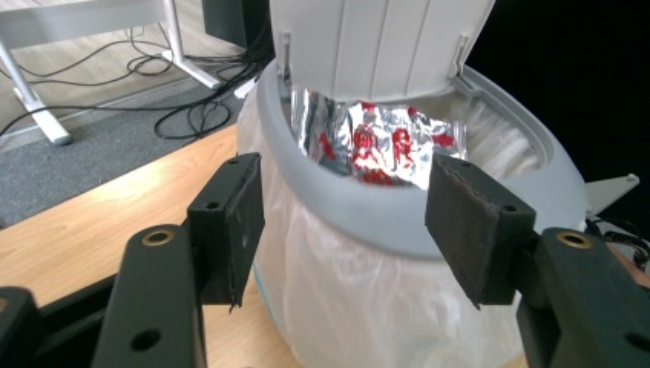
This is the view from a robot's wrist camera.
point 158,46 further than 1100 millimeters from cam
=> yes
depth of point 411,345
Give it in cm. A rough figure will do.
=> 17 centimeters
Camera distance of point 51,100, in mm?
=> 1558 millimeters
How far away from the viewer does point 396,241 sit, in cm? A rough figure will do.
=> 14 centimeters
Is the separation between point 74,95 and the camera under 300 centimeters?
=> yes
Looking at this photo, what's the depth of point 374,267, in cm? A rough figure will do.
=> 15 centimeters
